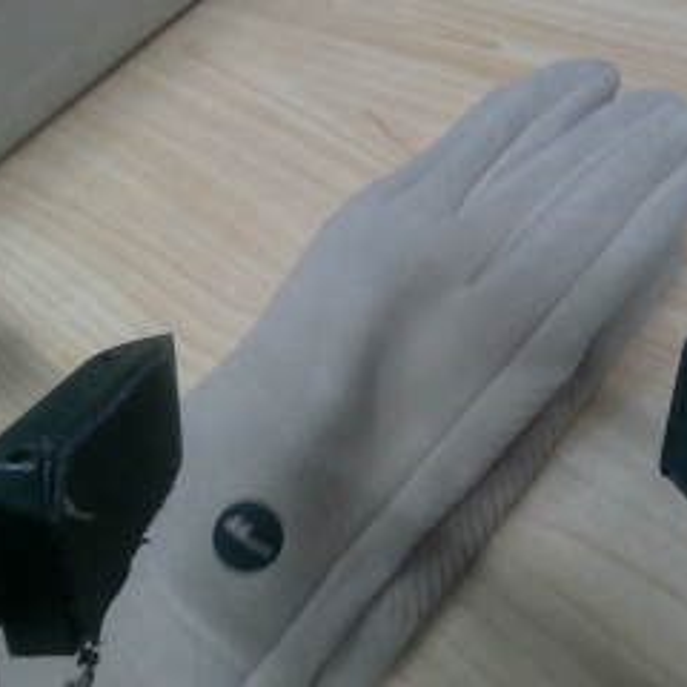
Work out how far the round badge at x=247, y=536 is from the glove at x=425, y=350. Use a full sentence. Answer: The actual distance between the round badge at x=247, y=536 and the glove at x=425, y=350 is close to 2 in.
